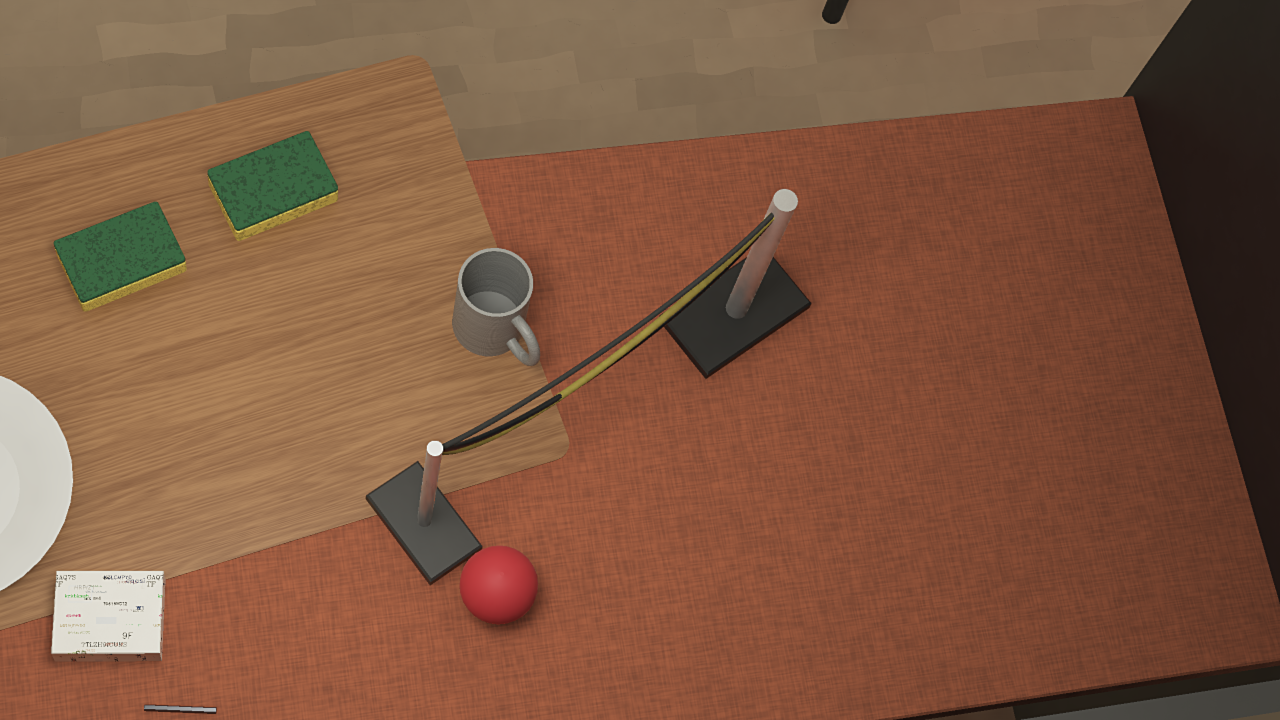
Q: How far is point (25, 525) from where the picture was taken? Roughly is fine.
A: 1.8m.
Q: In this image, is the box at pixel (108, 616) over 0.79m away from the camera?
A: Yes.
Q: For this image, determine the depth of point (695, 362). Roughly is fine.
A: 2.0m.
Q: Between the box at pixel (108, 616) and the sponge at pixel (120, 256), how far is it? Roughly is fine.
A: 0.3m.
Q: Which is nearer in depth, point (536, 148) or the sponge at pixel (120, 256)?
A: The sponge at pixel (120, 256).
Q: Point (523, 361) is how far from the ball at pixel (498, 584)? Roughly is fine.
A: 0.2m.
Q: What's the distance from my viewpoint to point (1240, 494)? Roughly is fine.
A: 2.0m.
